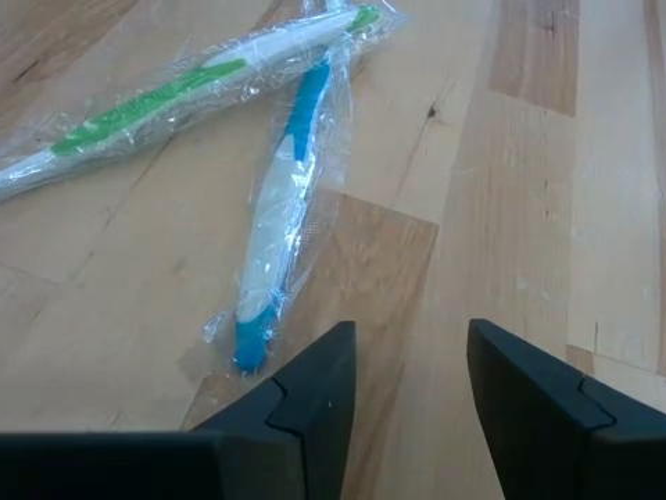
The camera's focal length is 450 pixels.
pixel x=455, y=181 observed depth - 15 cm
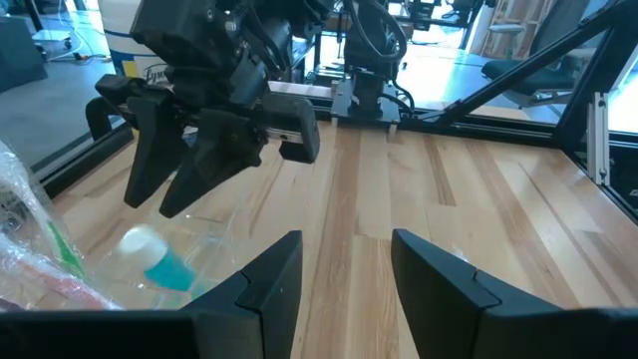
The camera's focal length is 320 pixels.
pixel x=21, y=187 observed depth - 17 cm
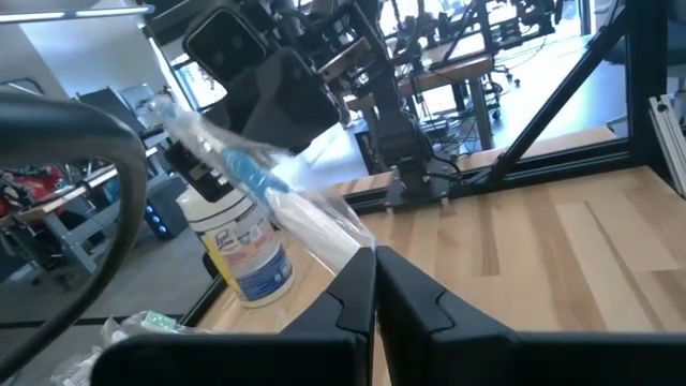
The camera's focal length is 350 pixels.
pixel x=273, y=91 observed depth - 21 cm
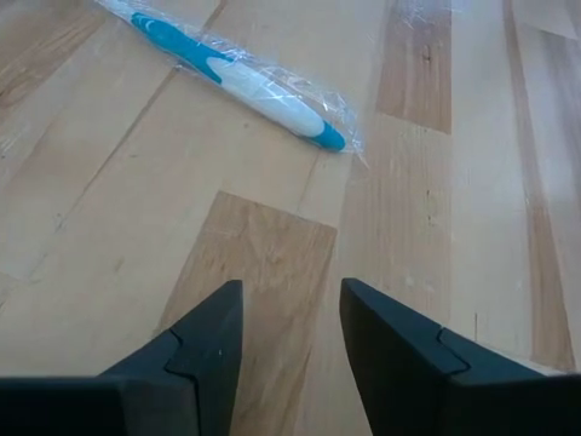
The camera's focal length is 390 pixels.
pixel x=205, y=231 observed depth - 13 cm
